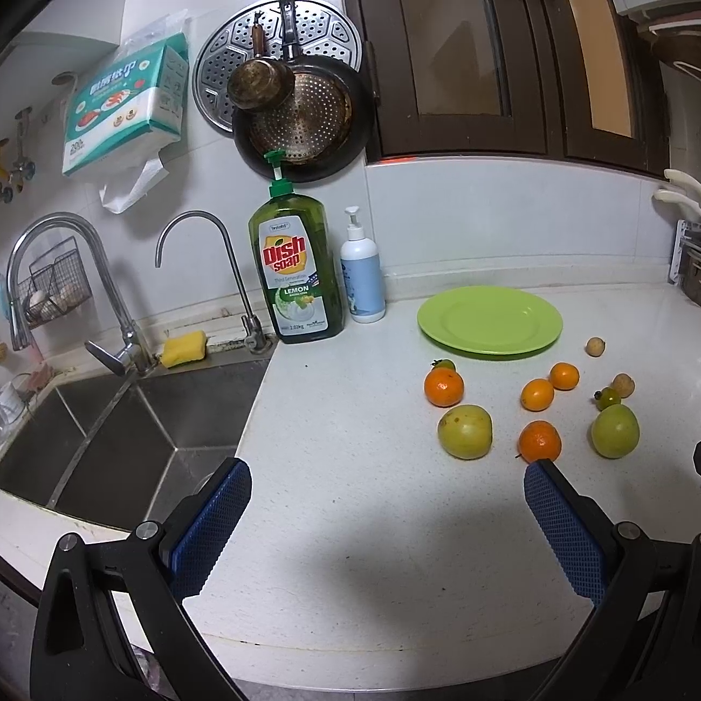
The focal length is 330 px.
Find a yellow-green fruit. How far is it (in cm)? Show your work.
Pixel: (465, 432)
Endpoints: (437, 432), (492, 432)
Size in pixels = 492 − 437 = 55 px
Physical size ≈ 4.7 cm
Depth = focal length × physical size ÷ size in pixels = 330 × 4.7 ÷ 55 = 28.2 cm
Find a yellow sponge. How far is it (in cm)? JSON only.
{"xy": [183, 349], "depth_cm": 53.3}
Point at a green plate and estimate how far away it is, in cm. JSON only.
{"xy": [486, 320], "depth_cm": 49.4}
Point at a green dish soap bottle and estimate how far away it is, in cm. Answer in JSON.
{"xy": [288, 229], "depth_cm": 40.9}
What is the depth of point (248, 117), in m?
0.372
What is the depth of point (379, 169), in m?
0.481
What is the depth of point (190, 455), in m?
0.605
